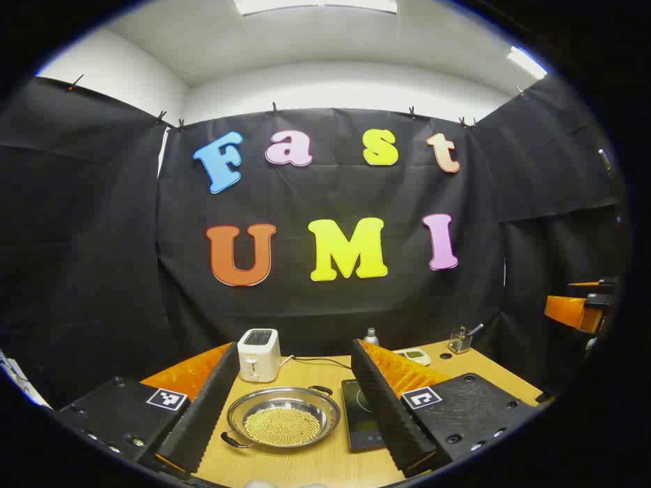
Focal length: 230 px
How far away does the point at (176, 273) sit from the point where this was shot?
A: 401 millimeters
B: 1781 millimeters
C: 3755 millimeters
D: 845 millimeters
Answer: D: 845 millimeters
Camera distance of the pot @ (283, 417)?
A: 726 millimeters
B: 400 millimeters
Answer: B: 400 millimeters
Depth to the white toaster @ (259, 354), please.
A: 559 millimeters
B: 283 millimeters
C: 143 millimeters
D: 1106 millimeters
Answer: A: 559 millimeters
